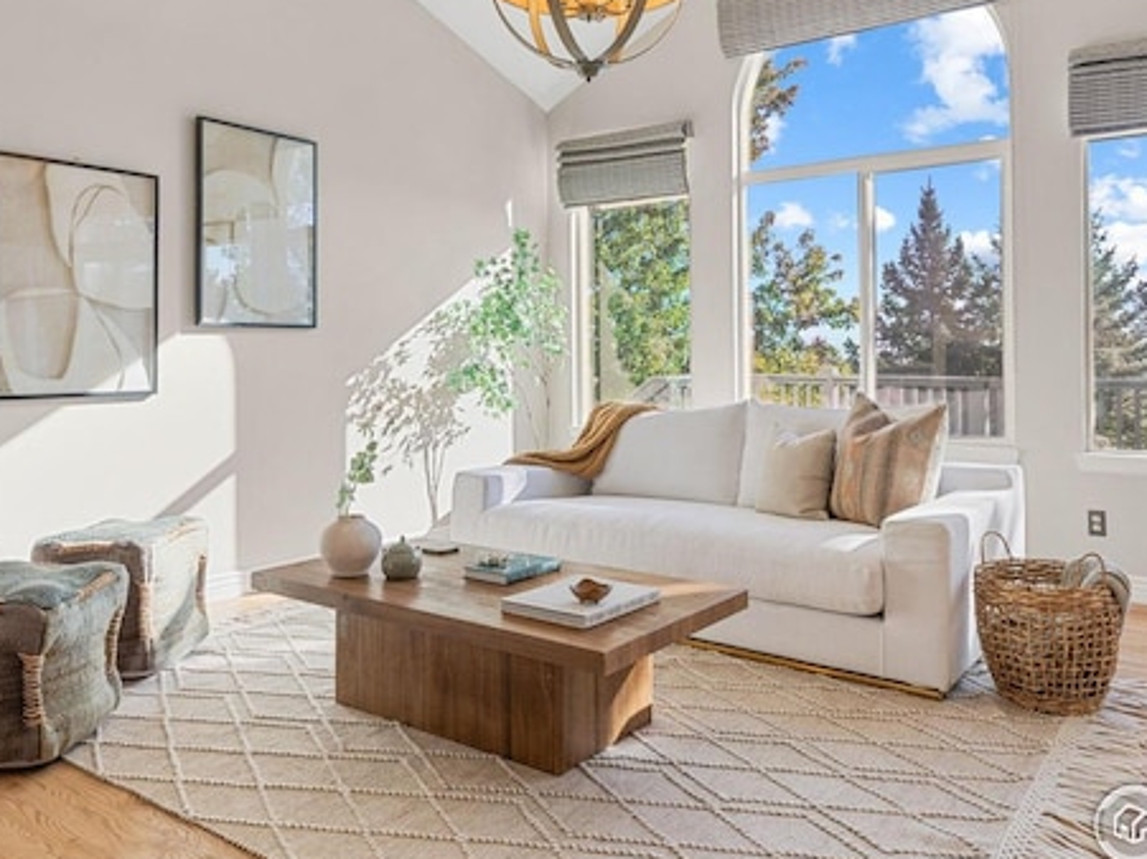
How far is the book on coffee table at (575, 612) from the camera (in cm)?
242.0
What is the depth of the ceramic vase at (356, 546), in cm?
281.8
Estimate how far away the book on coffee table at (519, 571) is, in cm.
281.6
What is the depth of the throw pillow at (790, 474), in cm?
356.8
